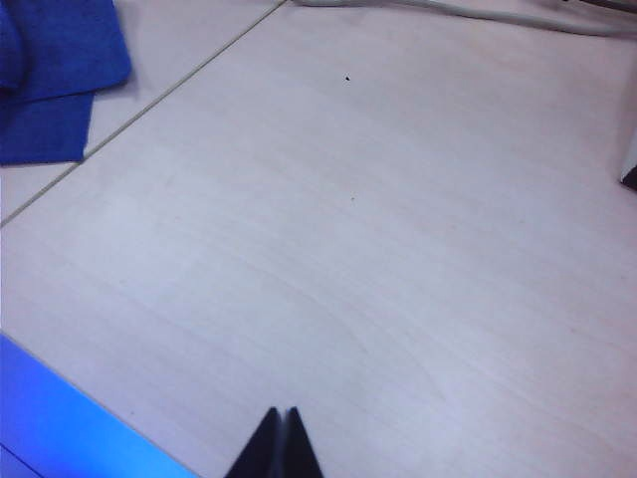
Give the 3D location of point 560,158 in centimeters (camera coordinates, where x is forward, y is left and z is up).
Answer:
(36.6, -19.0, 6.3)

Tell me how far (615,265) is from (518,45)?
242 millimetres

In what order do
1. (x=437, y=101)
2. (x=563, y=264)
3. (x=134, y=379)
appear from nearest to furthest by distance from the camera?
(x=134, y=379), (x=563, y=264), (x=437, y=101)

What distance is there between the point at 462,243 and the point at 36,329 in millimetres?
259

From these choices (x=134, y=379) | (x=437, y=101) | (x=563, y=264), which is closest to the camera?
(x=134, y=379)

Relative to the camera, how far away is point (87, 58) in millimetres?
345

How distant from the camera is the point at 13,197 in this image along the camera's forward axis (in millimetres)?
280

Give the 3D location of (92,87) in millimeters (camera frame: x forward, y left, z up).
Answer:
(331, 169, 109)

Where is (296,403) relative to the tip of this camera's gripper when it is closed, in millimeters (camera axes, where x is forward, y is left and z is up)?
(143, 6, -50)

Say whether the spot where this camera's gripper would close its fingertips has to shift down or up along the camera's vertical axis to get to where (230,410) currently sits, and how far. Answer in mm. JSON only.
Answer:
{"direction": "down", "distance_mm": 52}

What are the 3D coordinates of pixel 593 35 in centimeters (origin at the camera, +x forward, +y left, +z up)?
(47.2, -28.0, 21.0)

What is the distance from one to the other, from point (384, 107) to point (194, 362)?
0.808ft

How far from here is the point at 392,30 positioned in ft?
1.404

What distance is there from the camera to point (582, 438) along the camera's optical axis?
251 mm

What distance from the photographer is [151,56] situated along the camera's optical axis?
36.5cm

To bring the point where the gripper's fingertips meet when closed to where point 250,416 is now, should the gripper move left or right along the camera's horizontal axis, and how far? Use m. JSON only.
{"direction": "left", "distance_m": 0.029}

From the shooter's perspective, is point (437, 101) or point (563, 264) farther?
point (437, 101)

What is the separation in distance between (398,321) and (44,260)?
0.686 feet

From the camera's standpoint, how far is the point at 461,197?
330 millimetres

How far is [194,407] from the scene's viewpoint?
0.231 m

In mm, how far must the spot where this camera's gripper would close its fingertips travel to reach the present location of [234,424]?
150

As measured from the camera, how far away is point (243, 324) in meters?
0.258

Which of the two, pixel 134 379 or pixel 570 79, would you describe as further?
pixel 570 79

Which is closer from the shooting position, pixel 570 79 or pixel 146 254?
pixel 146 254

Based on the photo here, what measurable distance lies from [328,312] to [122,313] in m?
0.115

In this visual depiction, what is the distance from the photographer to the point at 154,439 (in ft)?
0.725
